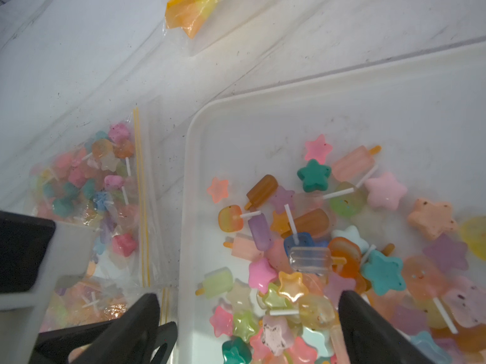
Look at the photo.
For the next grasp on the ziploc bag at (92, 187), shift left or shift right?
left
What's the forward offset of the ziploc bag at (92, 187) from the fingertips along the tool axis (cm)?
14.9
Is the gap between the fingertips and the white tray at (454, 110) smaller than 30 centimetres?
Yes
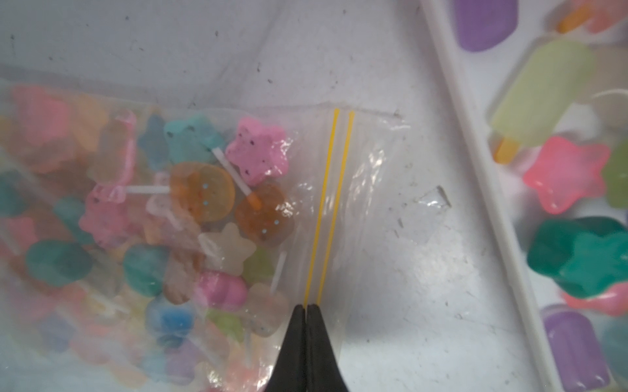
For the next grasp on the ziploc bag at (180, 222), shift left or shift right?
left
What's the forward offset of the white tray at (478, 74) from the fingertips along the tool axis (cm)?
1.6
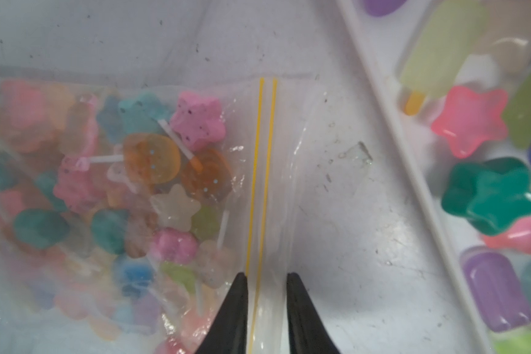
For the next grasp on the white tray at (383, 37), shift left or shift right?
right
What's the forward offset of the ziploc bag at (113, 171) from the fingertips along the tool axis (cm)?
1.8
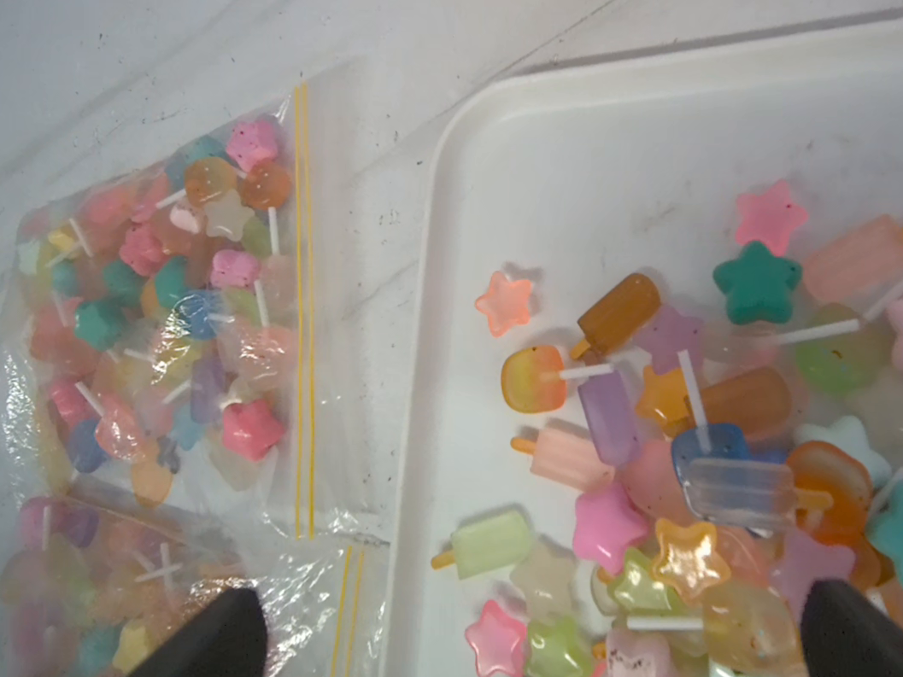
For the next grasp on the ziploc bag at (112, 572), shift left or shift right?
left
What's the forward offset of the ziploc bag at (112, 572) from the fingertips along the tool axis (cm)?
10.8
